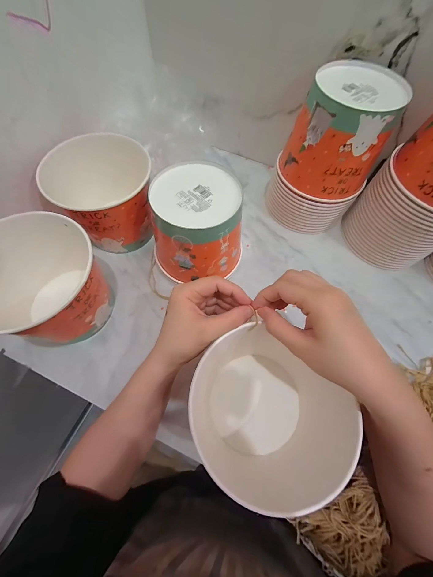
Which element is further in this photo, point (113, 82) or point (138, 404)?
point (113, 82)

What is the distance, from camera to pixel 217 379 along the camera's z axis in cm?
35.2

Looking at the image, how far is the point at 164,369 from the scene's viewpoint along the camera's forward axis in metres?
0.259

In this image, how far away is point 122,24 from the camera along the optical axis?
0.402 metres

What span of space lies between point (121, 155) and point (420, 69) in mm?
508

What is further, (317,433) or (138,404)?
(317,433)

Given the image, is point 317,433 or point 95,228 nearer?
point 317,433

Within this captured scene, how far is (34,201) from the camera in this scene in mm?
386

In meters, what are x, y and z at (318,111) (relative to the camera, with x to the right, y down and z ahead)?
(0.142, -0.247, 0.328)

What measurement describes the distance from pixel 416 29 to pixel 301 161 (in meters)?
0.206

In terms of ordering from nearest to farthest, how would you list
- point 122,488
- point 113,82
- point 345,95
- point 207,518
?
1. point 122,488
2. point 345,95
3. point 207,518
4. point 113,82

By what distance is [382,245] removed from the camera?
424 mm

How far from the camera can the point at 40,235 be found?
1.227ft

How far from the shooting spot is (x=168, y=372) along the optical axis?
0.860 feet

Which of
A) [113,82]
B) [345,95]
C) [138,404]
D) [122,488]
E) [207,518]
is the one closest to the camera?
[138,404]

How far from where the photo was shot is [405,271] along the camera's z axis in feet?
1.494

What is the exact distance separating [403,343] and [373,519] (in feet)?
0.838

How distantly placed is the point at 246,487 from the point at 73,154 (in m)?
0.567

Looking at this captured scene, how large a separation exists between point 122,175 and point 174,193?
0.770ft

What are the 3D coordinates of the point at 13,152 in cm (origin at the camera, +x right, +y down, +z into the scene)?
(-28.9, -19.4, 33.5)

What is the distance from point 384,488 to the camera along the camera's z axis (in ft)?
0.832

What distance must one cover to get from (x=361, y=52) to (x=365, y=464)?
1.884 feet

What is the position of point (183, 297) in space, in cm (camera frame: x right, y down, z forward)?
(-3.6, 1.0, 25.8)
